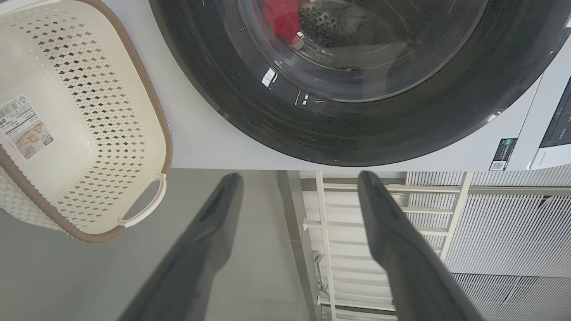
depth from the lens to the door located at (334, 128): 0.425 m
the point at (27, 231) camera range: 0.420 m
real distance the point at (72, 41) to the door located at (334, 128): 0.396 m
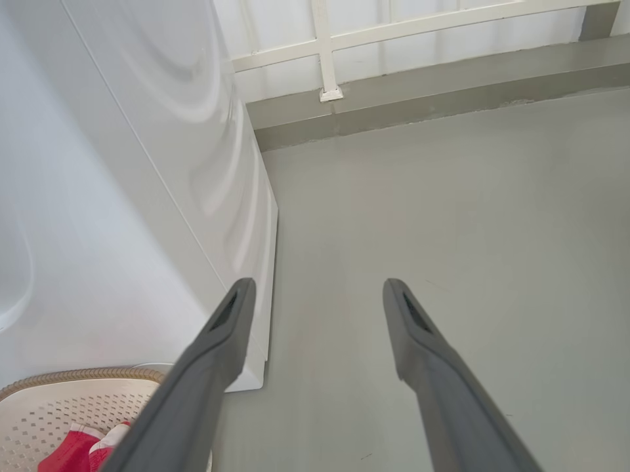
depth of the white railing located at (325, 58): 0.876 m
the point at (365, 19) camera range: 0.904 m
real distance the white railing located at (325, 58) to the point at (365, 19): 0.176 m
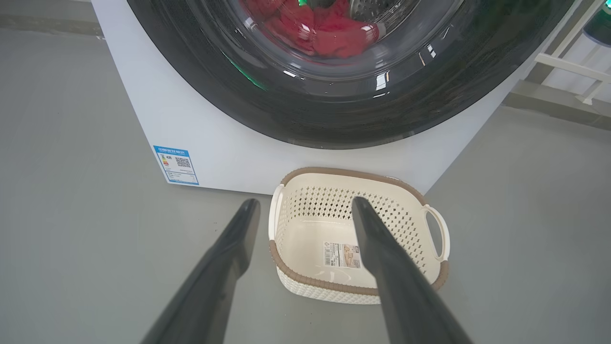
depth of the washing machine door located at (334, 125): 0.343 m
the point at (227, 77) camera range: 0.306 m
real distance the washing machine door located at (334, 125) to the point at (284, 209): 0.204 m
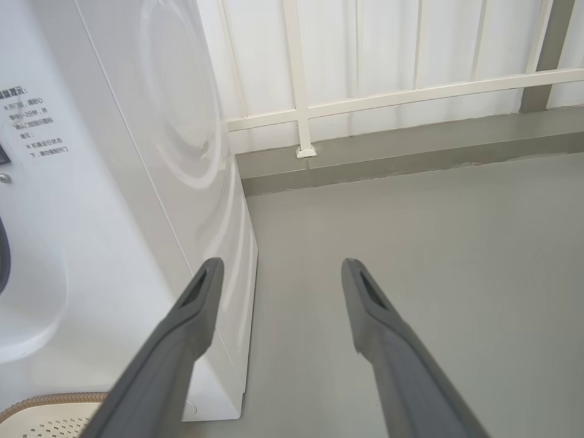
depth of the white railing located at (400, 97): 0.967 m
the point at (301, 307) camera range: 0.614 m
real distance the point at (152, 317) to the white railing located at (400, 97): 0.965 m
